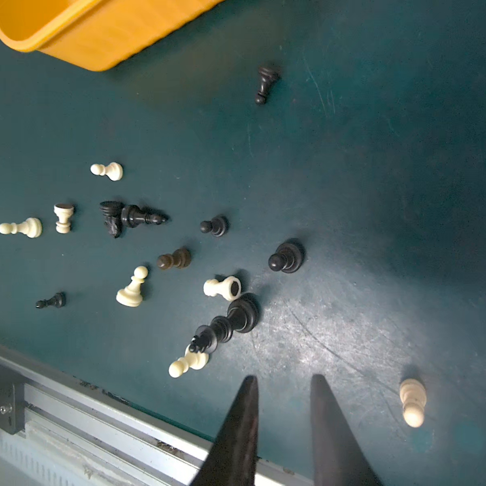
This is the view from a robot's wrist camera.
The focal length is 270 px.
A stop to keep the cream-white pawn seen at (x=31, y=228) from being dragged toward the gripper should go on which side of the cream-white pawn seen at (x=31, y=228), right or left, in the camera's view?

right

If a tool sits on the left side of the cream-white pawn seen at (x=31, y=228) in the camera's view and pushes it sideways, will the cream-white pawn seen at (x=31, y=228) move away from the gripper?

no

